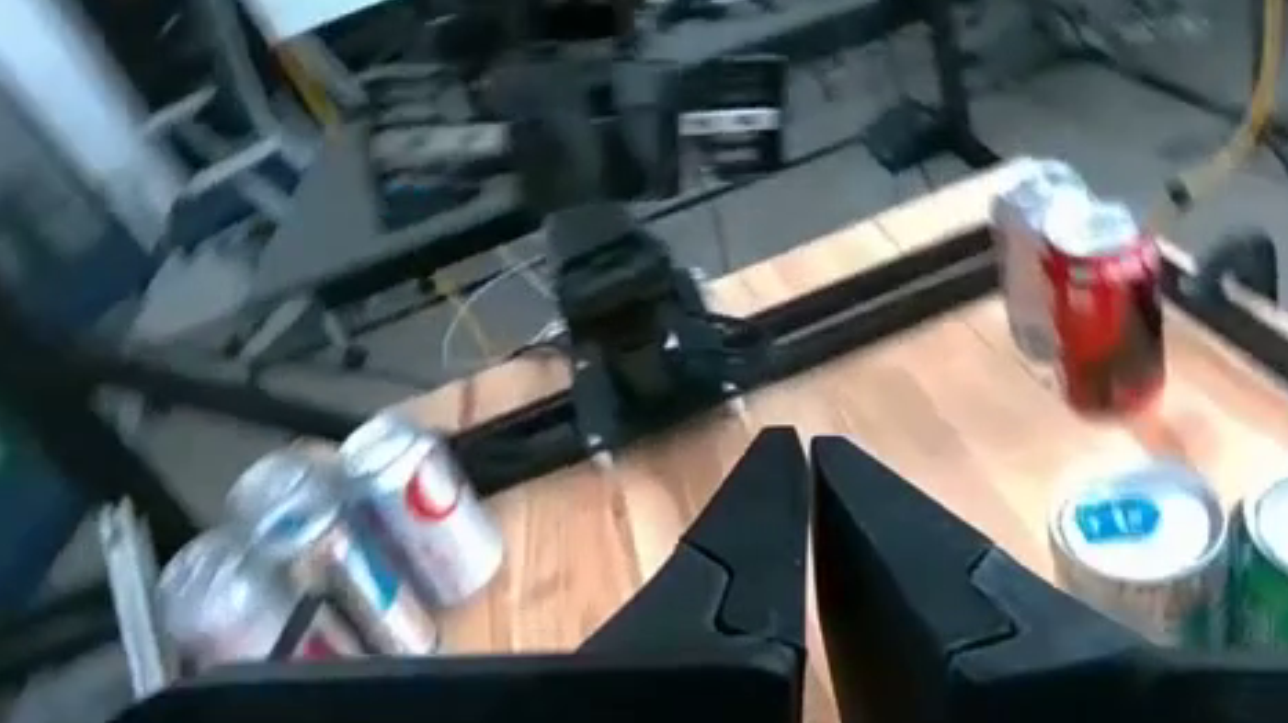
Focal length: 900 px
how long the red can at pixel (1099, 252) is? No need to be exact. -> Maybe 127 millimeters.
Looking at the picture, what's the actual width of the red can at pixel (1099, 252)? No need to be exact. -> I'd say 58 millimeters.
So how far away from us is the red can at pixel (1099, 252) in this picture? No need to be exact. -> Depth: 500 millimeters.
